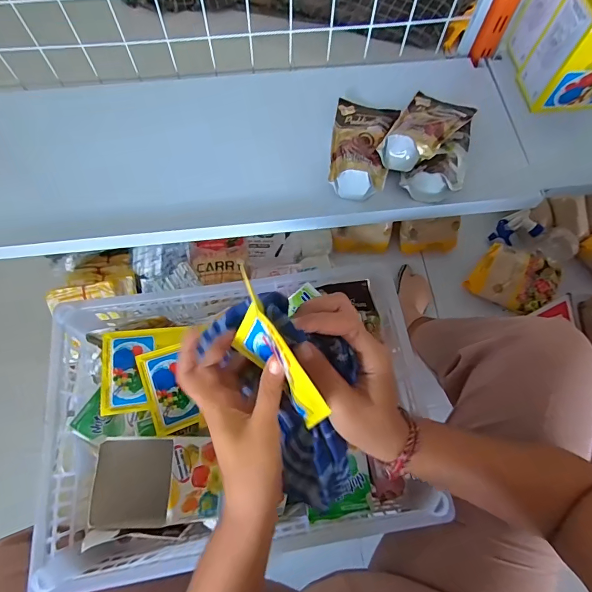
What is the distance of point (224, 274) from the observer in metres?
0.847

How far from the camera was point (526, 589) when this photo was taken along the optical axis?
40.0 centimetres

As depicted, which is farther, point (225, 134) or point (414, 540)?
point (225, 134)

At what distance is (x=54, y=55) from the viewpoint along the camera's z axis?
22.21 inches

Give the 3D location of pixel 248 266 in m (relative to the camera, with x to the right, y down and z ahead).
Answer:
(-0.109, -0.067, 0.866)

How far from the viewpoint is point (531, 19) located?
562 mm

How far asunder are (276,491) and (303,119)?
0.601 m

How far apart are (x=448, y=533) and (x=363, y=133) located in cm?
52.5

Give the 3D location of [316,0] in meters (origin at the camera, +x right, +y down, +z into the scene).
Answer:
(0.072, -1.026, 1.309)

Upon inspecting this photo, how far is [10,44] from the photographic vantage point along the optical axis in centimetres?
54.0

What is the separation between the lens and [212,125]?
26.77 inches

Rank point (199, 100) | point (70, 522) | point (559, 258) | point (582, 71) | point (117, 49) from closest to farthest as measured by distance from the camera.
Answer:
1. point (70, 522)
2. point (582, 71)
3. point (117, 49)
4. point (199, 100)
5. point (559, 258)

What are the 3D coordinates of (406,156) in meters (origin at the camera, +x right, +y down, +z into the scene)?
(0.143, -0.179, 0.486)

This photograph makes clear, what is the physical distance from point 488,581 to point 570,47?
2.149 ft

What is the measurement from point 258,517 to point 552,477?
0.824 feet

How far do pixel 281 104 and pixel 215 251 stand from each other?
35.8cm

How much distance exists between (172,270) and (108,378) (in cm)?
43.1

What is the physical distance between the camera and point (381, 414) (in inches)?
10.78

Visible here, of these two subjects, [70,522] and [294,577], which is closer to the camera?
[70,522]

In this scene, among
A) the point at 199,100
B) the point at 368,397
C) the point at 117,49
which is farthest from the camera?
the point at 199,100

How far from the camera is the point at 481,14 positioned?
0.573 meters

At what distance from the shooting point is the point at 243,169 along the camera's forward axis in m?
0.722

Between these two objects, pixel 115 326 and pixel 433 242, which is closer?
pixel 115 326
